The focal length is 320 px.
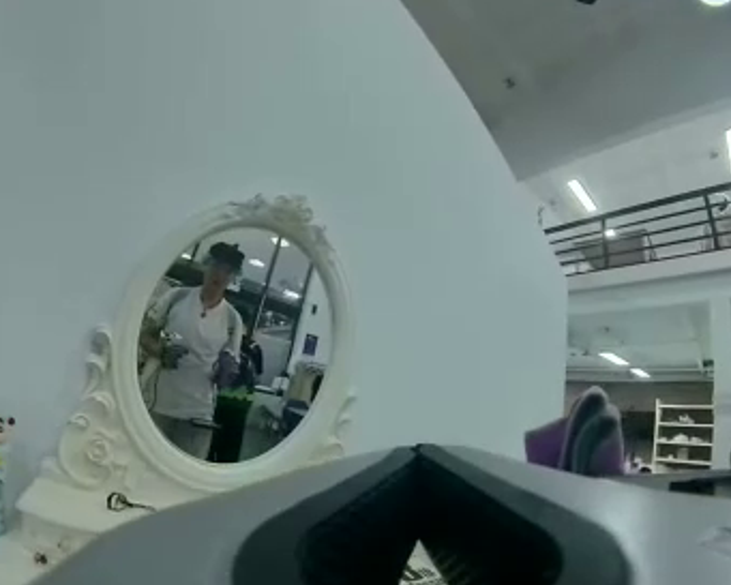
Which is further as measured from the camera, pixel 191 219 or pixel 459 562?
pixel 191 219

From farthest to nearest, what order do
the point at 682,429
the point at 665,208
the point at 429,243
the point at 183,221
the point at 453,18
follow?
the point at 682,429 > the point at 453,18 > the point at 665,208 > the point at 429,243 > the point at 183,221

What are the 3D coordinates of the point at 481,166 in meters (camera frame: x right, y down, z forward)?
(0.534, -0.599, 1.398)

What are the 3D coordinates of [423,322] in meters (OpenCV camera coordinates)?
(0.187, 0.098, 1.036)

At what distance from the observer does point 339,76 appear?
3.170ft

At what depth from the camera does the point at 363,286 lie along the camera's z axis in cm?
91.6

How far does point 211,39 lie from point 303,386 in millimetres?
976

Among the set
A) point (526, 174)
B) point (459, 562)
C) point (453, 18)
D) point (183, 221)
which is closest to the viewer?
point (459, 562)

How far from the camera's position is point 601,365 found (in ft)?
14.949

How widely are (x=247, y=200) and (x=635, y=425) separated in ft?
31.355

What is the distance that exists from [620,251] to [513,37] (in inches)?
118.37

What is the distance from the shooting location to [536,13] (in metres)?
2.816

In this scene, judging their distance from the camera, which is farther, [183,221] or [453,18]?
[453,18]

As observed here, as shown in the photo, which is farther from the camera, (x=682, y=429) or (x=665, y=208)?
(x=682, y=429)

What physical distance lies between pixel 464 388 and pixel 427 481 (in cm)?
111.7

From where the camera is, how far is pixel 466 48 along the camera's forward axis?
139.66 inches

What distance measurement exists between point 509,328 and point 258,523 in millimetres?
1453

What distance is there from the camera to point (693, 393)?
512.2 cm

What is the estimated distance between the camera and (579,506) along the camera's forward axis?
0.191 ft

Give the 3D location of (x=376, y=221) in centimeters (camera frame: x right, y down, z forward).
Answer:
(3.1, -21.7, 97.7)

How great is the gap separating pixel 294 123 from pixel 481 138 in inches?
39.79

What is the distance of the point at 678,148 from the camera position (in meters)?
3.013

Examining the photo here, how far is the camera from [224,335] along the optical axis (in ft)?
2.439
